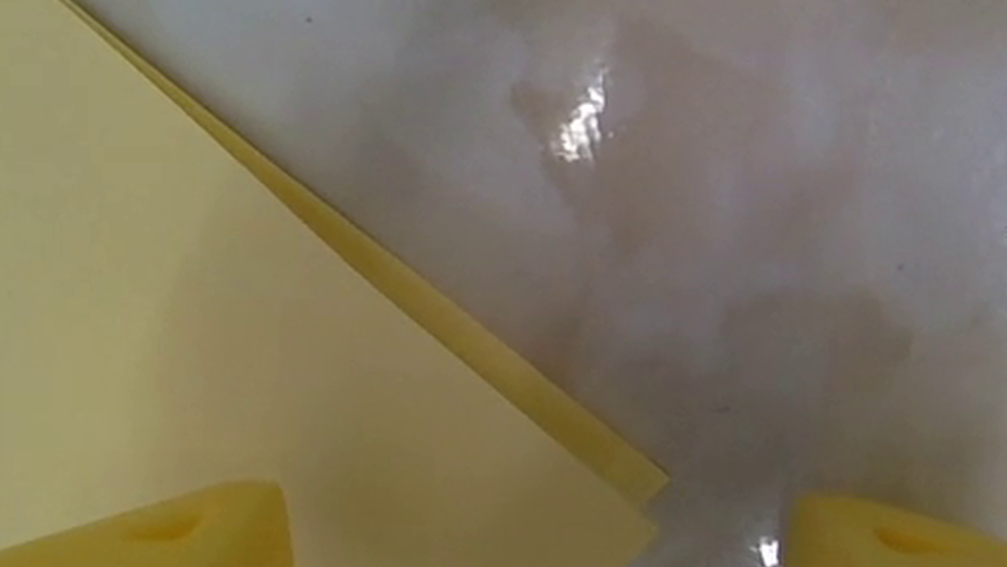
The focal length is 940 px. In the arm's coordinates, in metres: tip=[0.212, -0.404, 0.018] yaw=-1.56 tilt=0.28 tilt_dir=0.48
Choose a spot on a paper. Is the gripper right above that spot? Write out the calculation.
Paper: pixel (58, 320)
Going straight down, the gripper lands at: (548, 500)
Error right in the image ≈ -0.056 m
Error up in the image ≈ 0.017 m
Image right, in the arm's axes = (cos(yaw), sin(yaw)) = (cos(-1.56), sin(-1.56)) = (0.011, -1.000)
Image up, in the arm's axes = (-sin(yaw), cos(yaw)) = (1.000, 0.011)
Move = error right × image right + error up × image up = -0.056 × (0.011, -1.000) + 0.017 × (1.000, 0.011) = (0.016, 0.056) m
Target = tip + move = (0.212, -0.404) + (0.016, 0.056) = (0.228, -0.348) m
Length of the move = √(0.016² + 0.056²) = 0.058 m
Lined up (within 0.02 m)? 0.058 ≥ 0.02, so no
